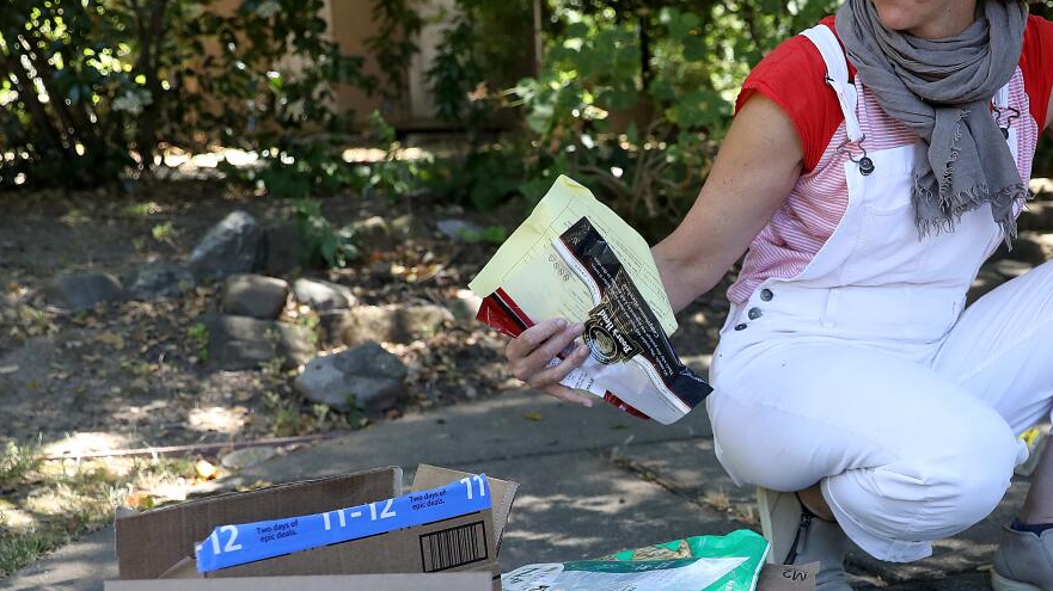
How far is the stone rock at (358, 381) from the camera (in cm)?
509.8
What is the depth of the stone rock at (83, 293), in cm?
572.3
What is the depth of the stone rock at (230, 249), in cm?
592.2
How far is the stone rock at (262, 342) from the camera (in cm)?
541.4
